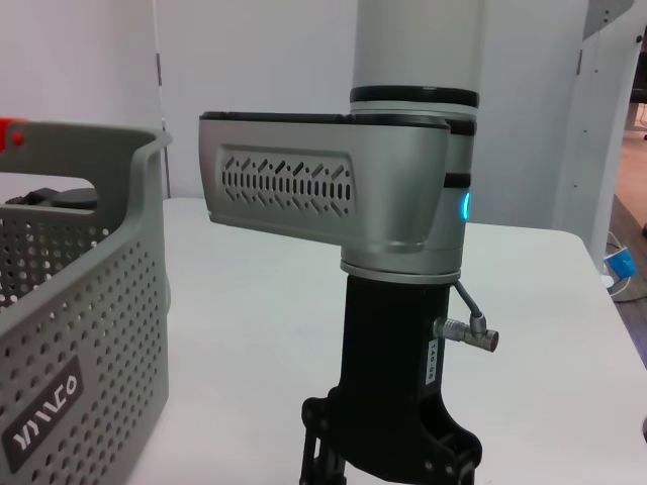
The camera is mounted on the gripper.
Operator: Tell me by how much the point at [332, 52] is farther from the camera than the point at [71, 211]. (Unit: centimeters) Format: JSON
Robot: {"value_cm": 39}
Operator: State how much farther from the camera the point at [343, 277] is than the point at [172, 398]. (Unit: centimeters) Format: JSON
Robot: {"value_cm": 21}
Operator: Which is farther from the spot the photo was taken from, the point at [361, 414] or the point at [335, 384]? Format: JSON
Robot: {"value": "point at [335, 384]"}
Operator: What is the distance between the camera and the point at [433, 279]? (Unit: centimeters) Format: JSON
Robot: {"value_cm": 24}
Operator: Please compute the straight-line distance between the point at [343, 277] and the point at [433, 279]. (Unit: centimeters) Format: JSON
Robot: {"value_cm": 43}
Operator: How much distance lies between the point at [332, 52] and the point at [361, 414], point to point? (Unit: centimeters) Format: JSON
Robot: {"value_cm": 66}
